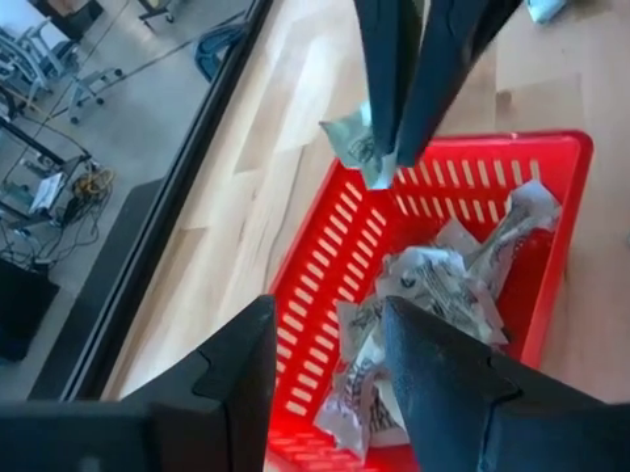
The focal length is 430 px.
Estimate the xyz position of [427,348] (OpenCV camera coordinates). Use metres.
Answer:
(0.021, 0.021, 0.079)

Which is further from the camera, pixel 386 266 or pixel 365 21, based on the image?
pixel 386 266

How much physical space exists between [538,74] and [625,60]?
0.134 feet

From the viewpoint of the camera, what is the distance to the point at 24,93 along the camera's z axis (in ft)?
11.137

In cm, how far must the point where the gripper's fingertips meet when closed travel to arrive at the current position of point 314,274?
10.3

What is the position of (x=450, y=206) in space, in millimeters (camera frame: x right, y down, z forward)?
(68, -15, 219)

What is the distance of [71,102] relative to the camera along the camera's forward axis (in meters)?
3.596

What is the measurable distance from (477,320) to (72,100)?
4.219 m

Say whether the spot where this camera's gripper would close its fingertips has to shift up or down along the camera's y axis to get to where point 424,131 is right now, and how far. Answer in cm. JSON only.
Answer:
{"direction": "up", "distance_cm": 5.1}

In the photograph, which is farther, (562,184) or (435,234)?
(435,234)

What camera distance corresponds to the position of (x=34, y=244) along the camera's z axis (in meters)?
2.781

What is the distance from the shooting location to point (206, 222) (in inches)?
14.18

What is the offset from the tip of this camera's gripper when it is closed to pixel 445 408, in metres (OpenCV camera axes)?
(0.018, 0.009, -0.037)

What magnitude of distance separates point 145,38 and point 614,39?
425.9 cm

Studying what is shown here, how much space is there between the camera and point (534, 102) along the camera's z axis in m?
0.248

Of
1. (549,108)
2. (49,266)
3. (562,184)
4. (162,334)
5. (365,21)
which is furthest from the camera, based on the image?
(49,266)

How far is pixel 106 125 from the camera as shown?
130.99 inches

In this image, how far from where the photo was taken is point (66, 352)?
193.6 cm

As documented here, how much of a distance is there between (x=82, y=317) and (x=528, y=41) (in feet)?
7.307

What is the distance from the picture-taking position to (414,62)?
138 mm

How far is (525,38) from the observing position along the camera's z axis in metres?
0.279

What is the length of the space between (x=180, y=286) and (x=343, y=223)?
169mm

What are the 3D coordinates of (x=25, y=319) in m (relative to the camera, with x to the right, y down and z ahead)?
(-1.574, 0.453, 2.208)

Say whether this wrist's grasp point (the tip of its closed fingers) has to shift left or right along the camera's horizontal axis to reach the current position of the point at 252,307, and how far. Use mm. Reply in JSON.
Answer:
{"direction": "left", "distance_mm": 18}

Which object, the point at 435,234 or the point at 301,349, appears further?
the point at 435,234

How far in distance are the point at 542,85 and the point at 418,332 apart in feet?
0.747

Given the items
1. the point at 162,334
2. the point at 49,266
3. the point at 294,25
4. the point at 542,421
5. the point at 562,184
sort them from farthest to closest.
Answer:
the point at 49,266, the point at 294,25, the point at 162,334, the point at 562,184, the point at 542,421
